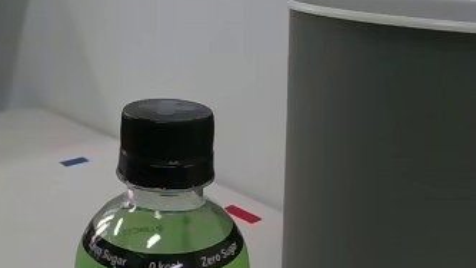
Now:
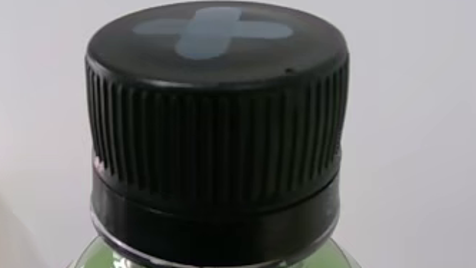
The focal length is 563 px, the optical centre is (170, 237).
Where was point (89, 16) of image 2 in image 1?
out of view
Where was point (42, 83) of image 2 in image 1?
out of view
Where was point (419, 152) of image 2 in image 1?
out of view
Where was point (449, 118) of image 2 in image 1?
out of view
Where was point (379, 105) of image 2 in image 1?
out of view
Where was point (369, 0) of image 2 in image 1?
out of view
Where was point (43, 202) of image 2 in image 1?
out of view
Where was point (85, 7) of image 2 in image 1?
out of view
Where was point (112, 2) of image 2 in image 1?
out of view
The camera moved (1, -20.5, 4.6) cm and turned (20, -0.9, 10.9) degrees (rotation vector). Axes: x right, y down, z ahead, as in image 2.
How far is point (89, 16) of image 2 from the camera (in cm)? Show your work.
In image 1: out of view, so can't triangulate
Depth ≈ 59.8 cm
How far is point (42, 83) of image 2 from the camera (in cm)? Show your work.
In image 1: out of view, so can't triangulate
Depth ≈ 68.3 cm
